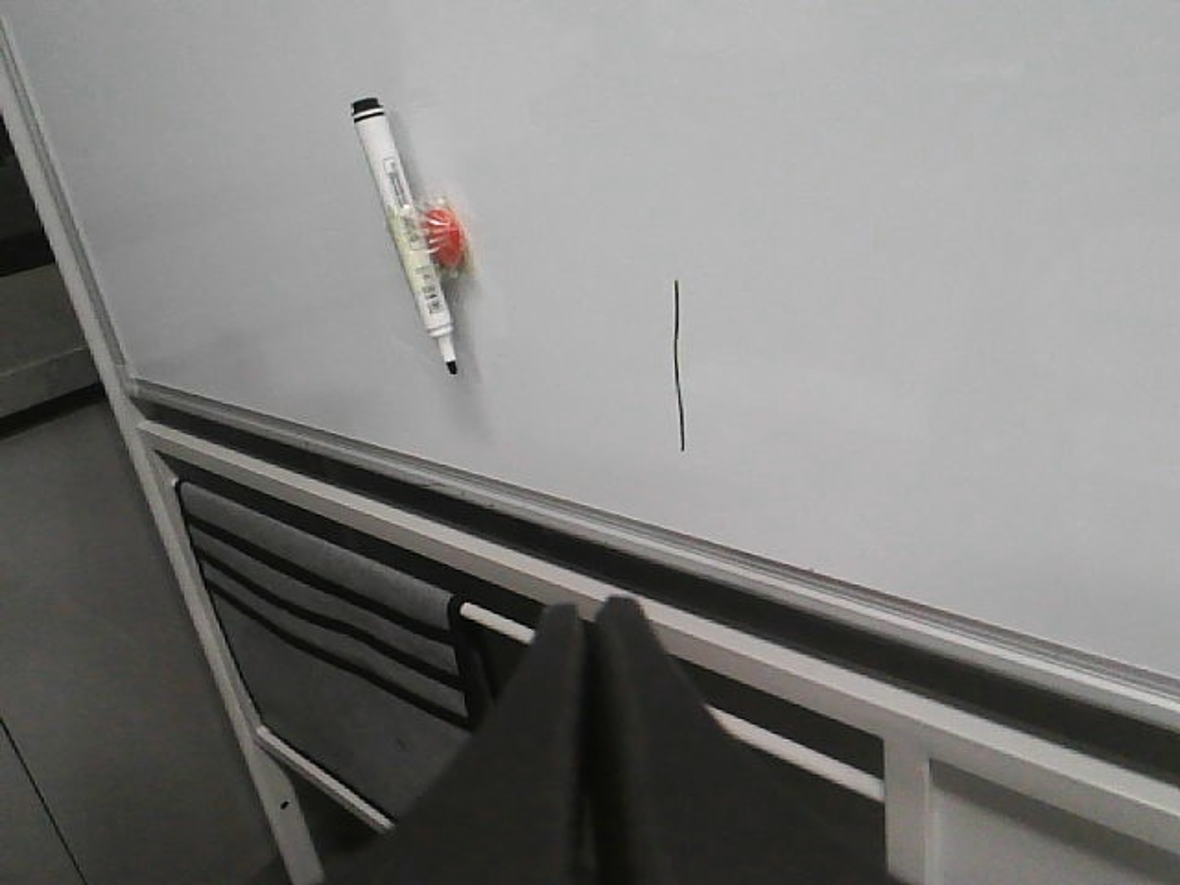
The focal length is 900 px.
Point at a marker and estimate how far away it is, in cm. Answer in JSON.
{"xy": [402, 222], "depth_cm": 43.1}
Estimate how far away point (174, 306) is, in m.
0.69
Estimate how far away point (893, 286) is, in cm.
31.2
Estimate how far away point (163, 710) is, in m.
1.04
